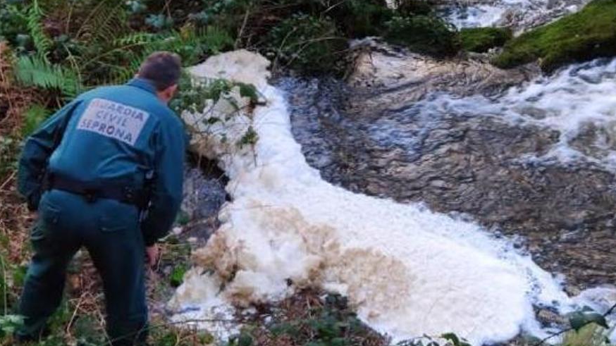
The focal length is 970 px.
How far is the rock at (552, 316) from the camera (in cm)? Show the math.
Endpoints: (535, 317), (564, 317)
True span ≈ 18.2 cm
Span in pixels = 564 - 535 = 29 px
Depth = focal length · true span / span in pixels = 970 · 18.2 / 29 = 608.8 cm
